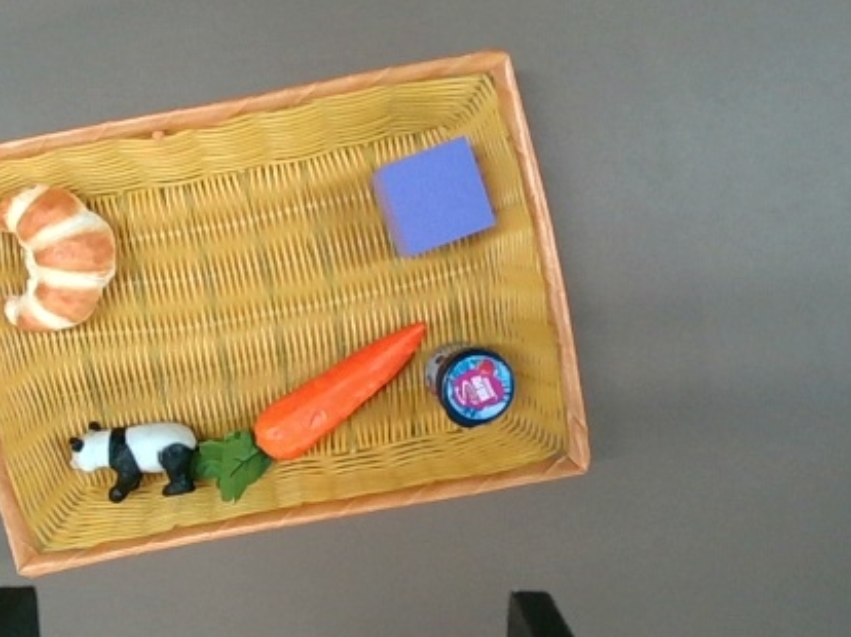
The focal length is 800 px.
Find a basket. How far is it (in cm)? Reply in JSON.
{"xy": [264, 272], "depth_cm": 58.0}
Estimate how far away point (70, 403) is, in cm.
58.5
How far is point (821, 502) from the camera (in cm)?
59.7
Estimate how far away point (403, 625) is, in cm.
60.3
